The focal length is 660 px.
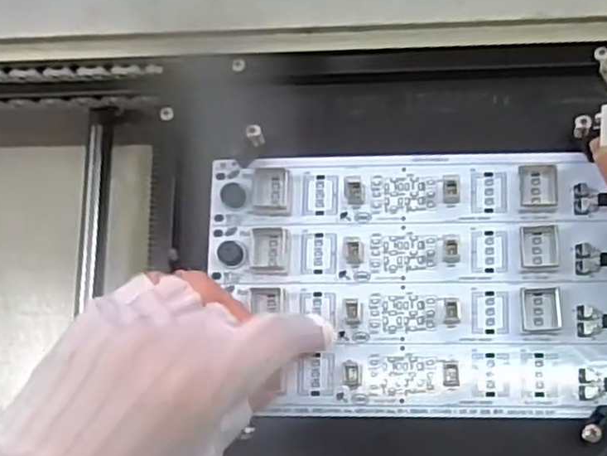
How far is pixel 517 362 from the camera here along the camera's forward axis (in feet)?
0.974

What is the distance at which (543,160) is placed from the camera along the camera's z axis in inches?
12.46

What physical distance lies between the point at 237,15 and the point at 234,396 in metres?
0.217

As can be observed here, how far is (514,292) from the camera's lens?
0.306 meters

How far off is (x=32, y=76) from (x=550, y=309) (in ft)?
0.998

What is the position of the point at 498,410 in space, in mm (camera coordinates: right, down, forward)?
(92, 86, 292)

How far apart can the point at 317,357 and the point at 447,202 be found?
100 mm

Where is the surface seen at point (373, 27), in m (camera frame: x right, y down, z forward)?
(0.040, -0.100, 0.363)

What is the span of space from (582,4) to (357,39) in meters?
0.114

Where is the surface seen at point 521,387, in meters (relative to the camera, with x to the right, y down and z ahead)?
(0.103, 0.075, 0.293)

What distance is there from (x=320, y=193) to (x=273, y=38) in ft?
0.288

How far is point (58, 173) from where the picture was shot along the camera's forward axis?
1.708 feet

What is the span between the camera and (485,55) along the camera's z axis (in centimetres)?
34.7

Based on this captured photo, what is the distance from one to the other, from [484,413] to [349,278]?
0.305ft

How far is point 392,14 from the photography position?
0.360 m

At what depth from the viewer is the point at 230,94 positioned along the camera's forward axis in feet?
1.200

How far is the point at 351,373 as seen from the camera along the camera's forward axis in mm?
312

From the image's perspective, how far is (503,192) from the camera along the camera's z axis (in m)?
0.322
